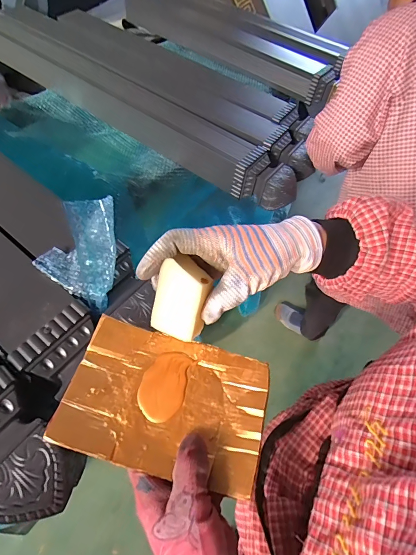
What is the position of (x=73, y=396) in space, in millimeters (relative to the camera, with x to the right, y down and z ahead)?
(-114, 99, 286)

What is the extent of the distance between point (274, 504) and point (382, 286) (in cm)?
23.6

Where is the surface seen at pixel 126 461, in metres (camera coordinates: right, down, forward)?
(-0.065, 0.144, 0.269)

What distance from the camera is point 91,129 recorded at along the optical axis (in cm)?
99.8

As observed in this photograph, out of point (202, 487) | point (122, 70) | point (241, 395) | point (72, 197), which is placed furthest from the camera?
point (122, 70)

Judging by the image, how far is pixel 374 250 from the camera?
300 mm

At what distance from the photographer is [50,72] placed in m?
0.959

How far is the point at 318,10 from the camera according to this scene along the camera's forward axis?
80.46 inches

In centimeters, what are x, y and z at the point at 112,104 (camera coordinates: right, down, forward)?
(-26.9, -48.5, 89.8)

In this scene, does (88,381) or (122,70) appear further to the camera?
(122,70)

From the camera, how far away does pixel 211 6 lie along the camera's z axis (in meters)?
1.178

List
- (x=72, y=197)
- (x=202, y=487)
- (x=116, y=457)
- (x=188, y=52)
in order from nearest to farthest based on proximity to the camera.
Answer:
(x=202, y=487), (x=116, y=457), (x=72, y=197), (x=188, y=52)

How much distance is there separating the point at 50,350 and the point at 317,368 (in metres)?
1.167

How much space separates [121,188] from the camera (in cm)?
79.3

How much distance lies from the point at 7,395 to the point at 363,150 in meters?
0.750

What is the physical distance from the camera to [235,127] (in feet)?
2.878

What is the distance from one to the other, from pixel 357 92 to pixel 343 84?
1.47 inches

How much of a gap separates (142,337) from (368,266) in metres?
0.225

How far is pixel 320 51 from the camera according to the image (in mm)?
1127

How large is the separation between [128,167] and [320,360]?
3.415ft

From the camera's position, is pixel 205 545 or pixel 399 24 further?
pixel 399 24

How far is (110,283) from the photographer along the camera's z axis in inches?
17.93

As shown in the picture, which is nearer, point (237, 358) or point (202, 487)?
point (202, 487)
